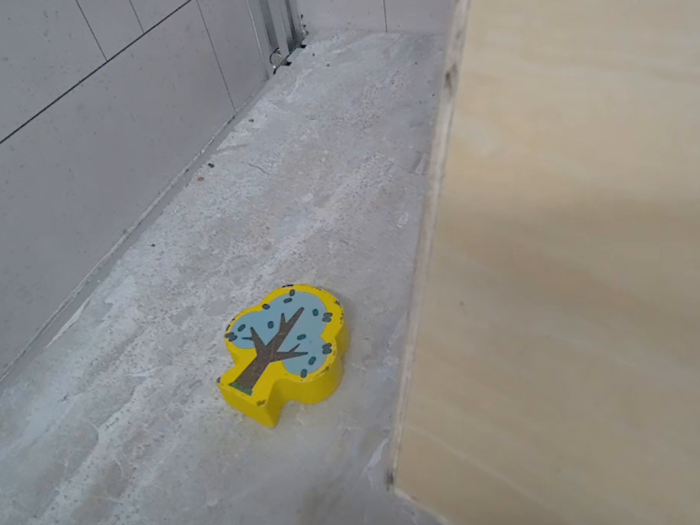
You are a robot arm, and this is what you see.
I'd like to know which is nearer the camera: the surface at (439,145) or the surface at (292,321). The surface at (439,145).
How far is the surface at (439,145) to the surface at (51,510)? ~18.8 centimeters.
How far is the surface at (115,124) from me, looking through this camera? ~34.6 centimeters.
